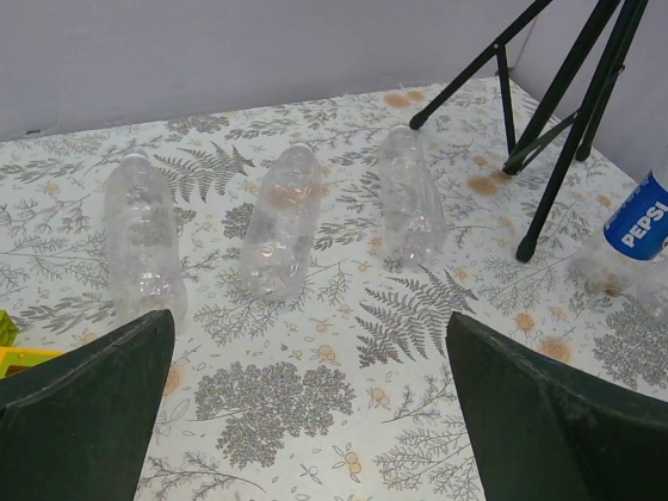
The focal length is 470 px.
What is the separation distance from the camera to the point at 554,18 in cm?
79.2

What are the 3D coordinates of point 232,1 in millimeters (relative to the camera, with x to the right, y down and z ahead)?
(-121, -294, 556)

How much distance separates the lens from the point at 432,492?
0.35 metres

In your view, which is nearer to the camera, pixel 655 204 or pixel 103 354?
pixel 103 354

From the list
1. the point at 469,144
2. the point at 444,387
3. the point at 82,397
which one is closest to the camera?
the point at 82,397

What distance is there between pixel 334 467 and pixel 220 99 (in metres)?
0.49

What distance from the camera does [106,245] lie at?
453 millimetres

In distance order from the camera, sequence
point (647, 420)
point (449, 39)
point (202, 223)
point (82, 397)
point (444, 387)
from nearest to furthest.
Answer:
point (647, 420)
point (82, 397)
point (444, 387)
point (202, 223)
point (449, 39)

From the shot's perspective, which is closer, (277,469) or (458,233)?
(277,469)

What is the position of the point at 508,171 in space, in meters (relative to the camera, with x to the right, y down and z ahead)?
(0.231, -0.105, 0.632)

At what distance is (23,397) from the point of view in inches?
3.04

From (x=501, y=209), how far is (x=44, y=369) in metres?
0.57

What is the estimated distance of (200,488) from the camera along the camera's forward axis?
12.82 inches

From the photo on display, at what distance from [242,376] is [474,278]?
268 mm

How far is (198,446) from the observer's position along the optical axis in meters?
0.34

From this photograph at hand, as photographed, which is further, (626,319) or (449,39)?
(449,39)

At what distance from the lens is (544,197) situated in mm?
507

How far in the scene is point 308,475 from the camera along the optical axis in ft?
1.13

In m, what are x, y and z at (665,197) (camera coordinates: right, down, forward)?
(0.296, -0.047, 0.428)

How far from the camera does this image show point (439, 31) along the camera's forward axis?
0.74m

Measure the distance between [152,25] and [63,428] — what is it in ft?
1.82

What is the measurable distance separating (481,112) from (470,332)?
0.69 m

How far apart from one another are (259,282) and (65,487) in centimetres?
36.9
